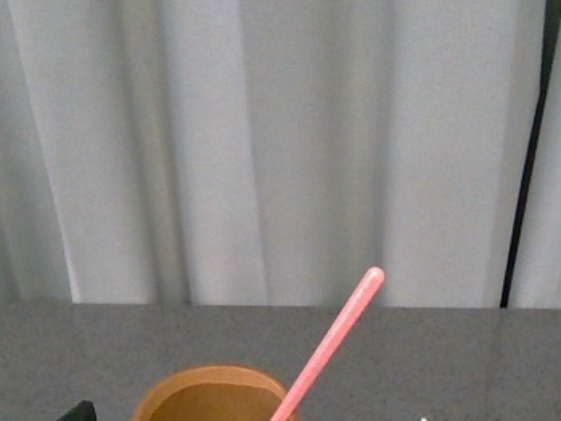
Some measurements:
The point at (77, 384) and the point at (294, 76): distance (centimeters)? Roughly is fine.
The distance is about 32 centimeters.
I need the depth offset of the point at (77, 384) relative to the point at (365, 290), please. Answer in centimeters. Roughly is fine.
Around 26 centimeters, I think.
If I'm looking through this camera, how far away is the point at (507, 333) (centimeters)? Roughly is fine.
Roughly 59 centimeters from the viewpoint.
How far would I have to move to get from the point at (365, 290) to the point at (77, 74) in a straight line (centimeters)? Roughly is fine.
roughly 37 centimeters
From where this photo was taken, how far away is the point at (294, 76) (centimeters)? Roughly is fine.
About 54 centimeters from the camera.
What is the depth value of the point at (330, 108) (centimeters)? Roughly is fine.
Depth: 57 centimeters.
